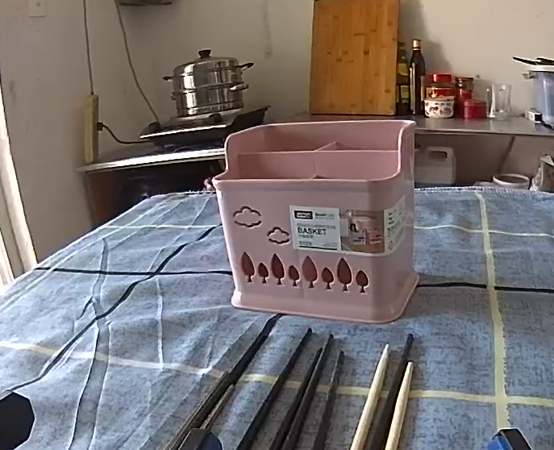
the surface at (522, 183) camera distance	152.6 centimeters
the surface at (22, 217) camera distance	143.7 centimeters
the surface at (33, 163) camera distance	145.7 centimeters
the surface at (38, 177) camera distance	147.8 centimeters
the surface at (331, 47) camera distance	168.9 centimeters
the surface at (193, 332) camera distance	37.9 centimeters
